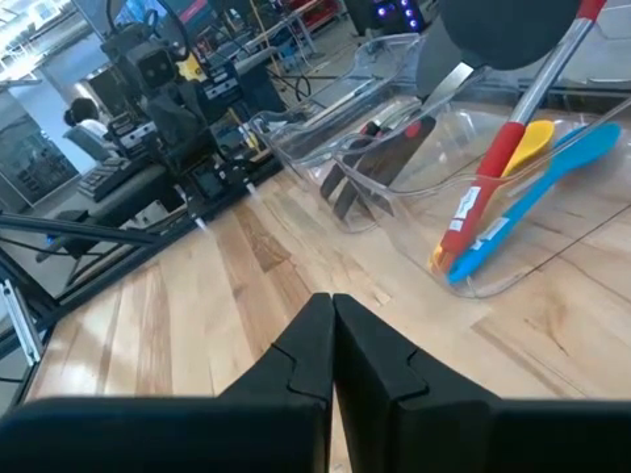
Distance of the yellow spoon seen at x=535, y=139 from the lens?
The depth of the yellow spoon seen at x=535, y=139 is 41.6 cm.
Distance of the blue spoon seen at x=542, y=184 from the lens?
The depth of the blue spoon seen at x=542, y=184 is 36.1 cm.
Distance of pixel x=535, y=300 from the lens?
The depth of pixel x=535, y=300 is 29.3 cm.
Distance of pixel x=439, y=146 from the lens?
The depth of pixel x=439, y=146 is 53.2 cm.
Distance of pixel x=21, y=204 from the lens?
The depth of pixel x=21, y=204 is 454.8 cm.
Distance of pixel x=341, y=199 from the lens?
The depth of pixel x=341, y=199 is 50.2 cm.
